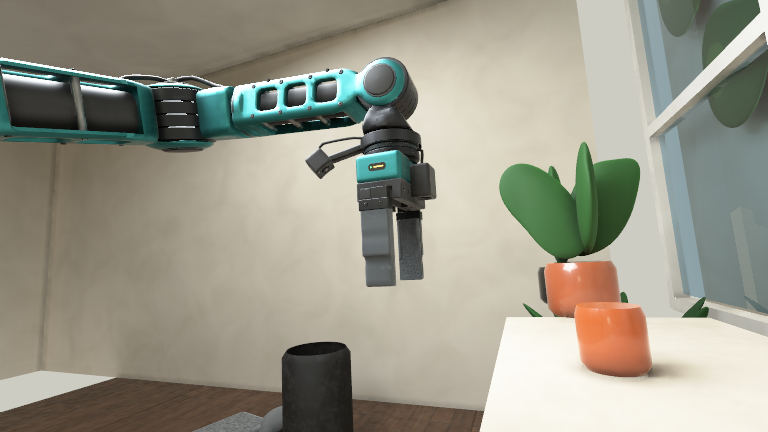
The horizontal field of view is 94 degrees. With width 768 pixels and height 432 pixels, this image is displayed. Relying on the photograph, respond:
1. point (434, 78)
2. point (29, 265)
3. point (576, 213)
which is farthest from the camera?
point (29, 265)

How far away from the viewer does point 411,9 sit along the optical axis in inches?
101.20

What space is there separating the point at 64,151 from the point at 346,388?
426.9cm

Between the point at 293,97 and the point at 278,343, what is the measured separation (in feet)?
8.56

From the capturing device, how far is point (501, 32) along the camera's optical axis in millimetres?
2341

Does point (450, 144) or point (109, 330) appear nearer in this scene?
point (450, 144)

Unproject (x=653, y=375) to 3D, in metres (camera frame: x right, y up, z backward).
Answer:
(0.404, -0.239, -0.537)

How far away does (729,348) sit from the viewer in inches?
25.85

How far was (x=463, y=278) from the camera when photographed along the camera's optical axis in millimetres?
2265

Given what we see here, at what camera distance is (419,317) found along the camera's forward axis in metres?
2.34

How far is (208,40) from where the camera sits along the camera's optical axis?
9.173 feet

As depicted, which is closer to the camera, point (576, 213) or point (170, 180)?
point (576, 213)

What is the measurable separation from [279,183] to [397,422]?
6.172 feet

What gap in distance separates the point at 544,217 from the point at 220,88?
3.242 ft

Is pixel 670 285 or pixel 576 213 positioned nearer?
pixel 576 213

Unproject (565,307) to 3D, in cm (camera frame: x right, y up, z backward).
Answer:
(53.2, -26.8, -104.9)

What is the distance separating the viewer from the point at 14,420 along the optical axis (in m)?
2.38

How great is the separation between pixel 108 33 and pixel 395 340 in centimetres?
305.4

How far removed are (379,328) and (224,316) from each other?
1.35 m

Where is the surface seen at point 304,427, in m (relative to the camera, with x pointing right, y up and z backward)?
(-0.355, -0.944, -1.599)

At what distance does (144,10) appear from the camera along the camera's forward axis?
2.44 meters

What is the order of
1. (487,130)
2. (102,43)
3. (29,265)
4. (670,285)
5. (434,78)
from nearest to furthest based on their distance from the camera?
(670,285)
(487,130)
(434,78)
(102,43)
(29,265)

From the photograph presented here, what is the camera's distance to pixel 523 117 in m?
2.24
